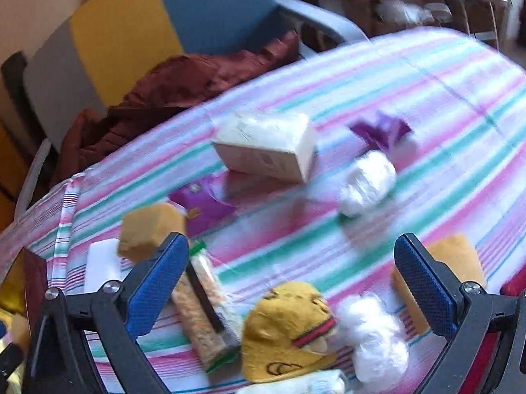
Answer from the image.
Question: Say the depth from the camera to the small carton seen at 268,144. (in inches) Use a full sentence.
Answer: The camera sees the small carton seen at 268,144 at a depth of 9.1 in.

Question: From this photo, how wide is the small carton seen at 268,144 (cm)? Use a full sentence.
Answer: For the small carton seen at 268,144, the width is 6.6 cm.

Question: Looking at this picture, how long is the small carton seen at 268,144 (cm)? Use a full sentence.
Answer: From one end to the other, the small carton seen at 268,144 is roughly 10.4 cm.

